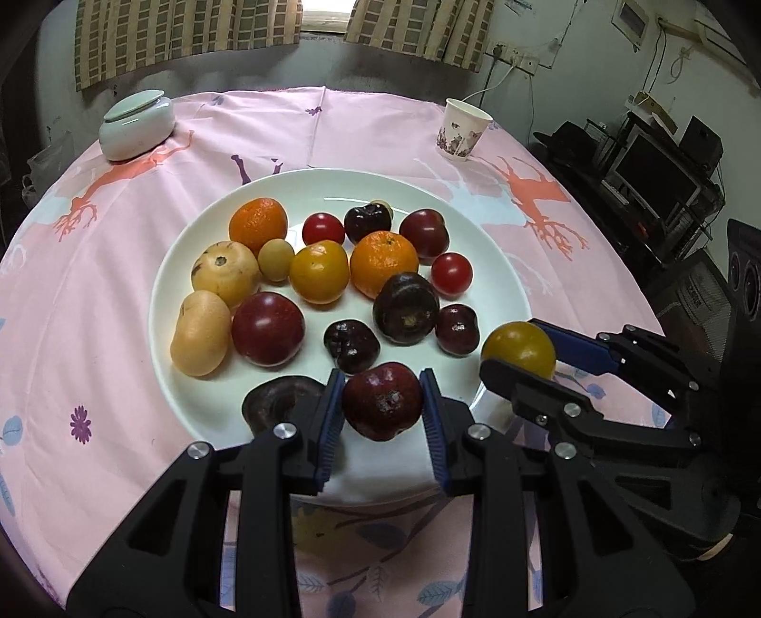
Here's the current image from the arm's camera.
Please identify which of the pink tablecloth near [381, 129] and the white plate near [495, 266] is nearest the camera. The white plate.
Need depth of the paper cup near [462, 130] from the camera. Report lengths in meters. 0.345 meters.
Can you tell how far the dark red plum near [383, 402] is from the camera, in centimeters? 10.4 centimeters.
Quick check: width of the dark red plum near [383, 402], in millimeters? 32 millimeters.
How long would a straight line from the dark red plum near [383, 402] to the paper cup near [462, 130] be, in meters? 0.383 meters.
